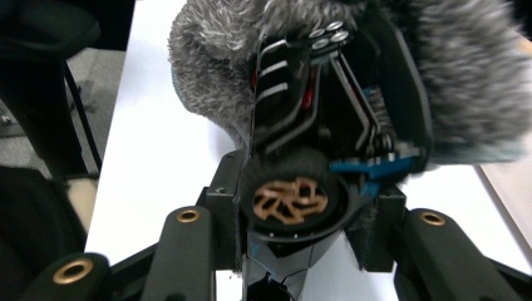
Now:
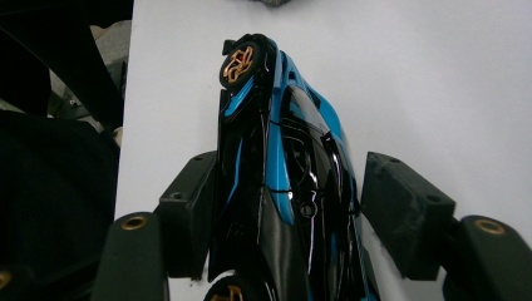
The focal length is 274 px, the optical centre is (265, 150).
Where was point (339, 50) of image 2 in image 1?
hidden
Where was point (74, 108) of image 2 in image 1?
[6, 125]
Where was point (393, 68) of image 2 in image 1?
hidden
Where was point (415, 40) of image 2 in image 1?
hidden
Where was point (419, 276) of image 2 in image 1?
on the gripper
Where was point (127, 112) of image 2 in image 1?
[100, 188]
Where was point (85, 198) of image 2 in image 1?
[22, 265]
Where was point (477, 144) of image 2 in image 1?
hidden
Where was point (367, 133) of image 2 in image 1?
hidden
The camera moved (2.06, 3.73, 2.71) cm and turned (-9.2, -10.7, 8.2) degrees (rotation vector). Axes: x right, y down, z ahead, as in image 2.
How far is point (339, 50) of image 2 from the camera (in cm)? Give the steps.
Match in image 1: hidden, so can't triangulate
Depth ≈ 19.0 cm
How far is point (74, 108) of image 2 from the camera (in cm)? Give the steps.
Match in image 1: (6, 125)
Lens distortion: small
Corrected for the turn = (6, 125) rotated by (9.2, 10.7, -8.2) degrees = (82, 116)
Disparity in x = 82 - 74 = 8 px, too small to triangulate
Depth ≈ 121.1 cm
